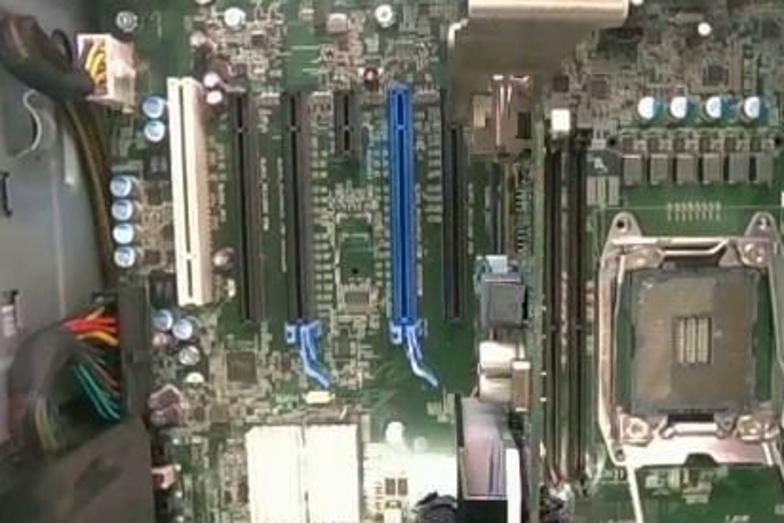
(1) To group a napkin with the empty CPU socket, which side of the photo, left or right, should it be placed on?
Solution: right
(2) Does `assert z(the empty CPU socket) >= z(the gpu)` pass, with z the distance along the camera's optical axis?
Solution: yes
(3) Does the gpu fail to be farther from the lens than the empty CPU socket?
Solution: yes
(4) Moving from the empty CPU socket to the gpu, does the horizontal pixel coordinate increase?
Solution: no
